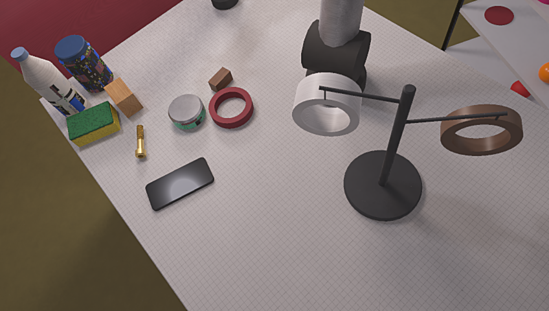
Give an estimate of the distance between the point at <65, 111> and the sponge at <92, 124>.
About 0.09 meters.
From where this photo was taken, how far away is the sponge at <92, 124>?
About 0.88 meters.
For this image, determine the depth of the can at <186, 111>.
About 0.86 meters.
